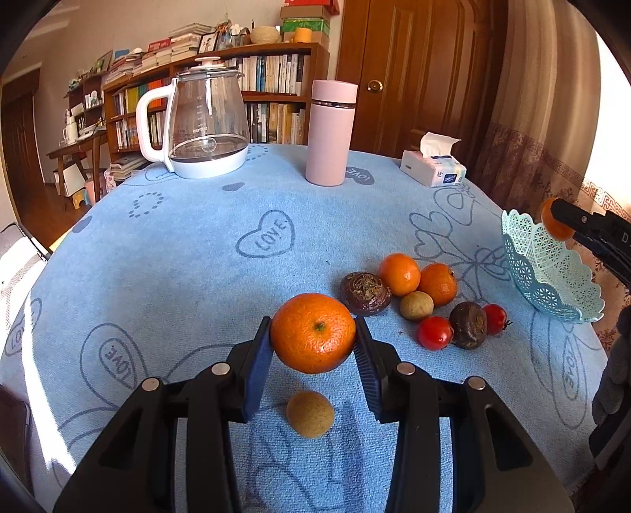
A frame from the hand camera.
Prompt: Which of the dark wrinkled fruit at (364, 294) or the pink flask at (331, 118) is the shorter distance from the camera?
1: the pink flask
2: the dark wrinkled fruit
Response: 2

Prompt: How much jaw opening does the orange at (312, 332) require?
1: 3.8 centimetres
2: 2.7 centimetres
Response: 1

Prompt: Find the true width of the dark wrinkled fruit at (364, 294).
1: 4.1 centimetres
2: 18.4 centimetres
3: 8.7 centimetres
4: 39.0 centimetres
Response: 1

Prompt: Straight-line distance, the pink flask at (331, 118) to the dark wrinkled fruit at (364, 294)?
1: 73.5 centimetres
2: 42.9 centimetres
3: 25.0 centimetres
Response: 3

